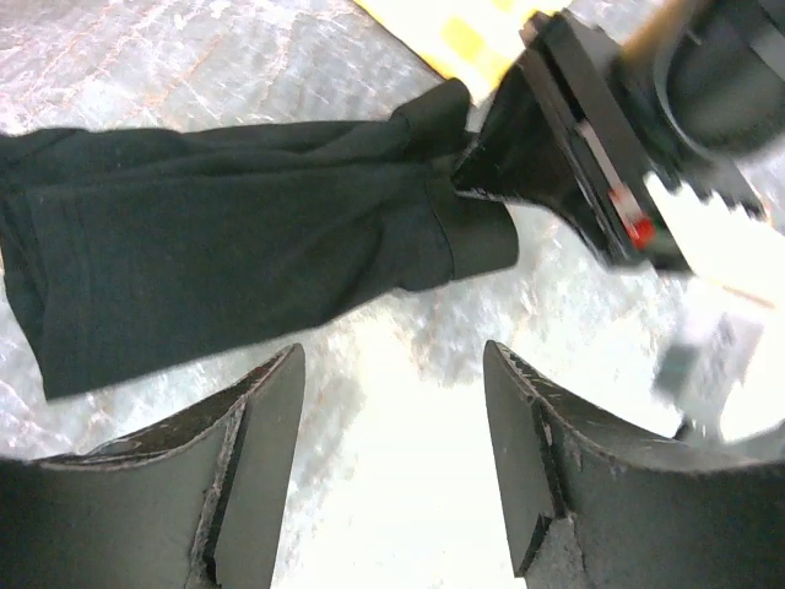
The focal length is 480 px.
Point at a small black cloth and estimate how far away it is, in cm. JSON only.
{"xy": [162, 248], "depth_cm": 21.4}
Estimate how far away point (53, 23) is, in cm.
22.9
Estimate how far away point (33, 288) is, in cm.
20.3
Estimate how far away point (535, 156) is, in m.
0.20
